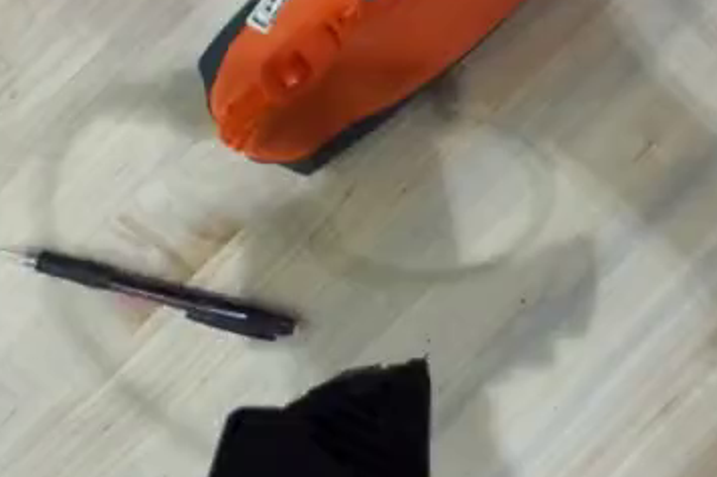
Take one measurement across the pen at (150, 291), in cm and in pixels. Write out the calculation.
True span ≈ 14.6 cm
Edge pixels: (3, 248), (292, 333)
Apparent span = √((292 - 3)² + (333 - 248)²) = 301 px
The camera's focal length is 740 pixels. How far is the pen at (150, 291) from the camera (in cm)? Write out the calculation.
Depth = focal length × true span / apparent span = 740 × 14.6 / 301 = 35.9 cm
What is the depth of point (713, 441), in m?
0.46
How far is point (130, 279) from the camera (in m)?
0.37
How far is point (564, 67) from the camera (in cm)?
40.1
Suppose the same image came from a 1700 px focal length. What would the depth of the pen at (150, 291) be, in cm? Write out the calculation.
Depth = focal length × true span / apparent span = 1700 × 14.6 / 301 = 82.5 cm
